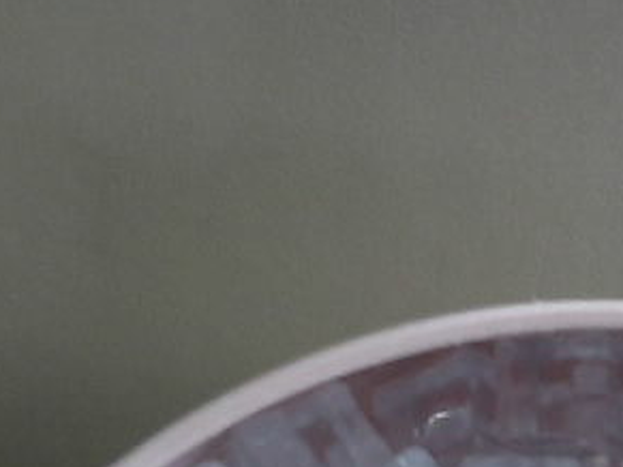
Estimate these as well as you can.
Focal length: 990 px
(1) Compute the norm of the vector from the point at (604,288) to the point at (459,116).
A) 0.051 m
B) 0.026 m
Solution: A
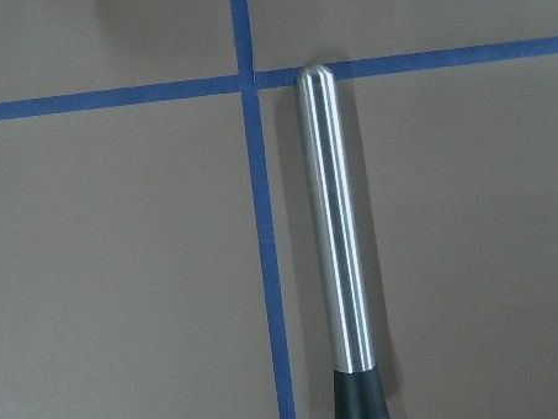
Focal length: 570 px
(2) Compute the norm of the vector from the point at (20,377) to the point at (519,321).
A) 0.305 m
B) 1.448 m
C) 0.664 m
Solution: A
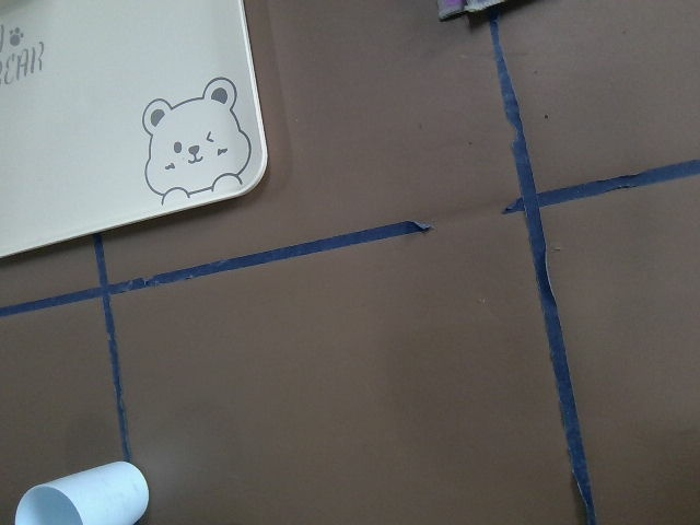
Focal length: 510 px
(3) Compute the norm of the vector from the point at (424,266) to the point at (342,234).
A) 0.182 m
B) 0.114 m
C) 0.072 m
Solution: C
